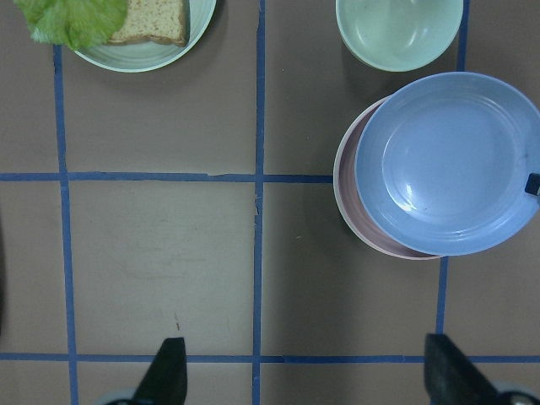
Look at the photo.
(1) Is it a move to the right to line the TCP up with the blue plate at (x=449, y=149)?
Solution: yes
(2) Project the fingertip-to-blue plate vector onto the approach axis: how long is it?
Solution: Roughly 29.0 centimeters ahead of the tips.
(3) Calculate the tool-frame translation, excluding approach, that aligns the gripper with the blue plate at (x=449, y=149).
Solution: You'd move 18.3 centimeters right and 8.6 centimeters up.
